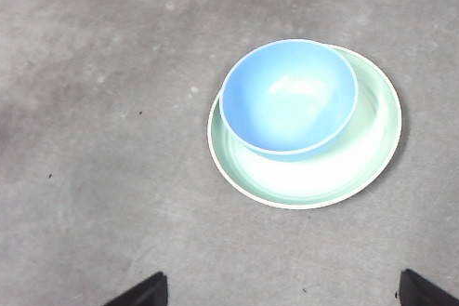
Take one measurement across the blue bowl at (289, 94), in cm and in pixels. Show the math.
Actual size ≈ 13.2 cm
Opposite edges: (243, 143), (334, 51)
Apparent size = sqrt((334 - 243)^2 + (143 - 51)^2) = 129 px
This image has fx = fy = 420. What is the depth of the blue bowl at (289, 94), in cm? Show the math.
Depth = focal length * actual size / apparent size = 420 * 13.2 / 129 = 43.0 cm
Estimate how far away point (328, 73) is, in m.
0.453
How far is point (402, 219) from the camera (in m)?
0.400
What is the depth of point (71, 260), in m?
0.427
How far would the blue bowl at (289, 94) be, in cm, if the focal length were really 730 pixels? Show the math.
Depth = focal length * actual size / apparent size = 730 * 13.2 / 129 = 74.7 cm
